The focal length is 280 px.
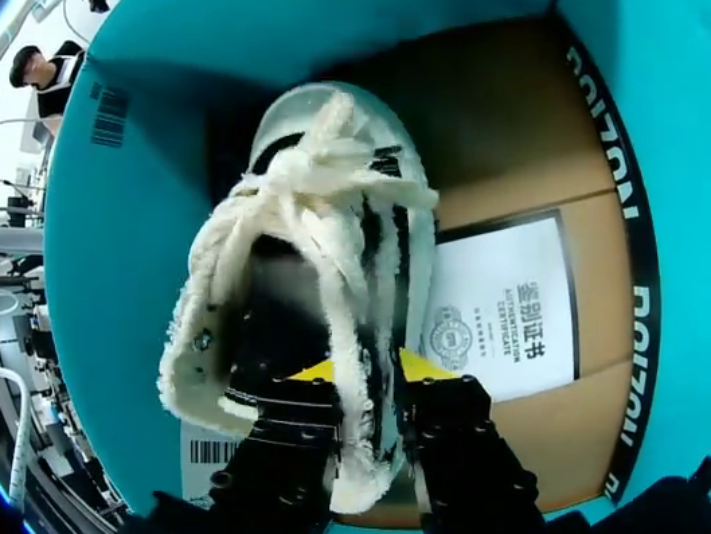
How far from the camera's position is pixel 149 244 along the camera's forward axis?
121 millimetres

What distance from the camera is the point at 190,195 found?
0.151m

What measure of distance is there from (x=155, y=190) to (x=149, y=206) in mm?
11

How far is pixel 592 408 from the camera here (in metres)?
0.122

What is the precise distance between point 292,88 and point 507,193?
17.2 cm

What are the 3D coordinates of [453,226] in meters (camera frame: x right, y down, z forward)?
(0.056, -0.023, 0.155)

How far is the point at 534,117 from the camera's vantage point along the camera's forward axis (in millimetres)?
130

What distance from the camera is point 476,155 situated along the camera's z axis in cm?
14.7

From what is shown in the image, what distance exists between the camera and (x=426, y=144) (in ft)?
0.516

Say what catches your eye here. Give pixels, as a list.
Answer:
- shoe (300, 256)

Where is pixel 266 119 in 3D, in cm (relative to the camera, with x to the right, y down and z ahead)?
(-5.0, -7.9, 13.4)

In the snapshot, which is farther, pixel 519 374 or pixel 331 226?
pixel 519 374

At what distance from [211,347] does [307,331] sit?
4.1cm

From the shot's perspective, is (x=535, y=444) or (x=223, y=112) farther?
(x=223, y=112)

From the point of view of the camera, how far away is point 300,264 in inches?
4.10

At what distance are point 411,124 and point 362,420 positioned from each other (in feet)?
0.534

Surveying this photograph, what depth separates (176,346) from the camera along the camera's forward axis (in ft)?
0.301

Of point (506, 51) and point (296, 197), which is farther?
point (506, 51)
